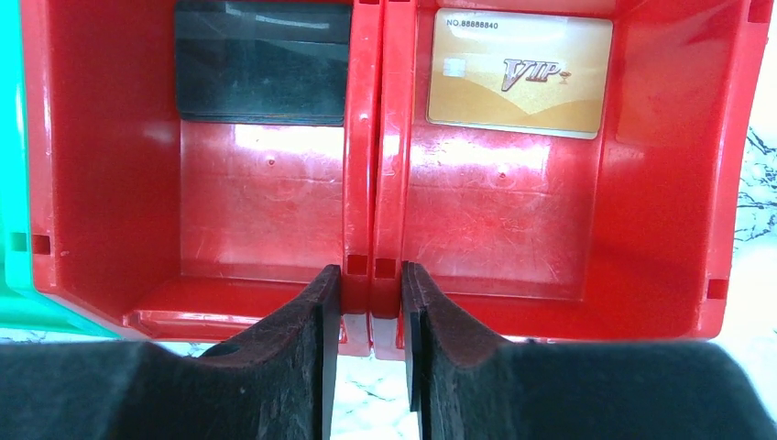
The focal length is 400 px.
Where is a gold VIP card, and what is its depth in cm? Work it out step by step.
Location: (519, 63)
Edge pixels: (432, 65), (605, 79)
Span in the image = √((605 - 432)² + (79 - 65)²) = 174 px
Physical span ≈ 8.4 cm
Distance from the camera = focal length · physical span / span in the image = 400 · 8.4 / 174 = 19.3 cm
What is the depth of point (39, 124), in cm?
13.4
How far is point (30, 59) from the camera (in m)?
0.131
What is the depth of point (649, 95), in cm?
16.7
